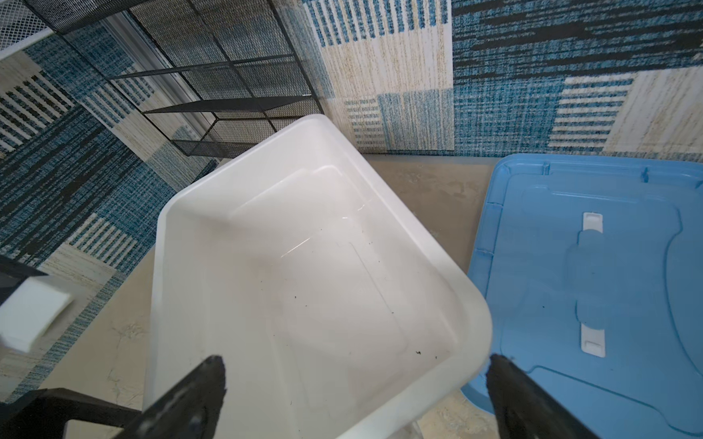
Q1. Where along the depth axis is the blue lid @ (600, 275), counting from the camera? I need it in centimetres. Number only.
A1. 29.2

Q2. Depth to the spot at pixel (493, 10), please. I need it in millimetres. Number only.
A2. 328

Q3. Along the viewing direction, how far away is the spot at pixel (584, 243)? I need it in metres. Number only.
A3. 0.317

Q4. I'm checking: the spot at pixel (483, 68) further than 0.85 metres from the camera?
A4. No

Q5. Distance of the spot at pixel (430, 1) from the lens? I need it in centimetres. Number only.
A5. 34.6

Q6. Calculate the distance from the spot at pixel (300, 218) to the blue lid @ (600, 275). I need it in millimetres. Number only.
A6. 387

